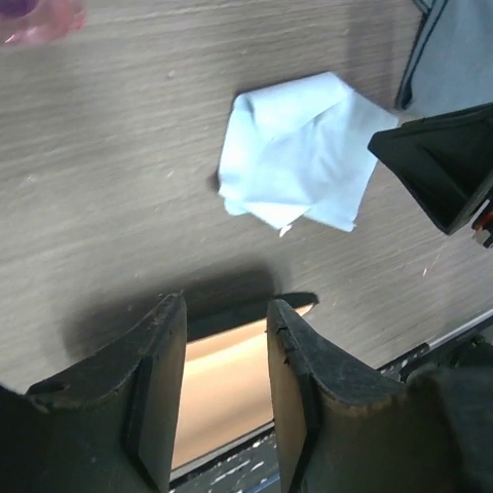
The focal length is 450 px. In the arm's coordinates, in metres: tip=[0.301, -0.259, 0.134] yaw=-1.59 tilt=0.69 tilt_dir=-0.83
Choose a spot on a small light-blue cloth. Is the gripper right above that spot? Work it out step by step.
Small light-blue cloth: at (297, 159)
Where the gripper would land: (116, 206)
Error right in the picture ~ 0.112 m
Error up in the picture ~ 0.015 m
Picture right, in the arm's axes = (cos(yaw), sin(yaw)) = (cos(-1.59), sin(-1.59)) = (-0.019, -1.000)
Picture up, in the arm's axes = (-sin(yaw), cos(yaw)) = (1.000, -0.019)
Move = error right * picture right + error up * picture up = 0.112 * (-0.019, -1.000) + 0.015 * (1.000, -0.019) = (0.013, -0.112) m
Target = tip + move = (0.301, -0.259) + (0.013, -0.112) = (0.314, -0.371) m
Distance to move = sqrt(0.013**2 + (-0.112)**2) = 0.113 m
Lined up (within 0.02 m)? 0.113 >= 0.02, so no
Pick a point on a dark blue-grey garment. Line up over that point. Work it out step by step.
Dark blue-grey garment: at (490, 40)
Where the gripper would land: (116, 206)
Error right in the picture ~ 0.278 m
Error up in the picture ~ 0.085 m
Picture right, in the arm's axes = (cos(yaw), sin(yaw)) = (cos(-1.59), sin(-1.59)) = (-0.019, -1.000)
Picture up, in the arm's axes = (-sin(yaw), cos(yaw)) = (1.000, -0.019)
Move = error right * picture right + error up * picture up = 0.278 * (-0.019, -1.000) + 0.085 * (1.000, -0.019) = (0.080, -0.280) m
Target = tip + move = (0.301, -0.259) + (0.080, -0.280) = (0.381, -0.539) m
Distance to move = sqrt(0.080**2 + (-0.280)**2) = 0.291 m
Lined up to begin with (within 0.02 m)? 0.291 >= 0.02, so no
